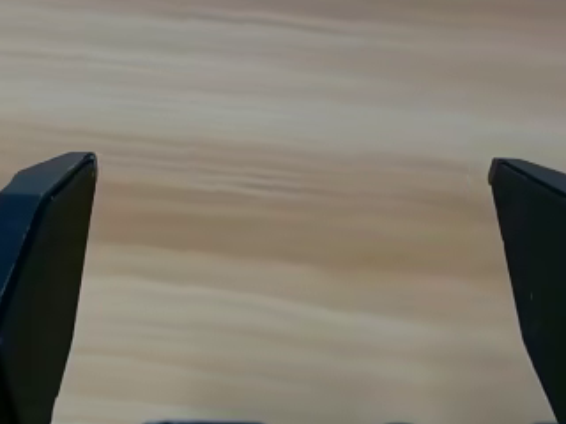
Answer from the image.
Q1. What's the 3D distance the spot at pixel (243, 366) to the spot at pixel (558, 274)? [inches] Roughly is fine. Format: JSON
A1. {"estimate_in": 6}

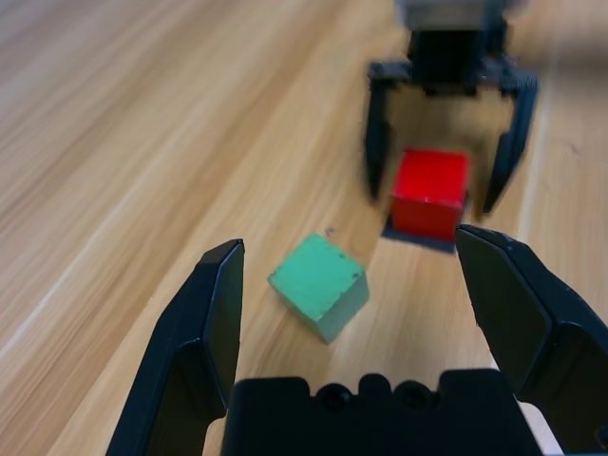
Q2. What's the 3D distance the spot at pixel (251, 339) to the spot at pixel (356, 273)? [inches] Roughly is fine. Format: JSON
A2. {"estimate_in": 3}

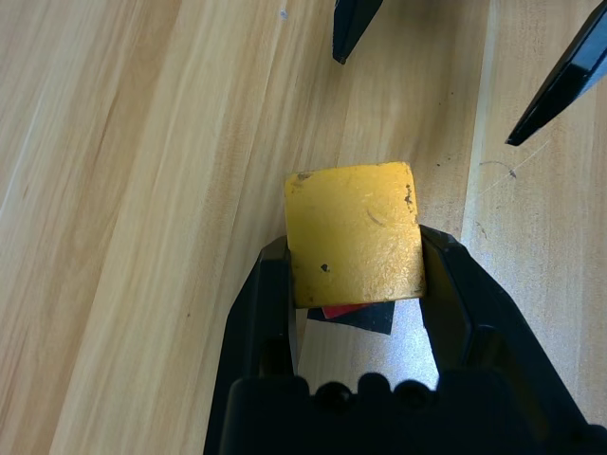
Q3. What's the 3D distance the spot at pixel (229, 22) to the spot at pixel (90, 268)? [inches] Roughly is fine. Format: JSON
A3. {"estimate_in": 8}

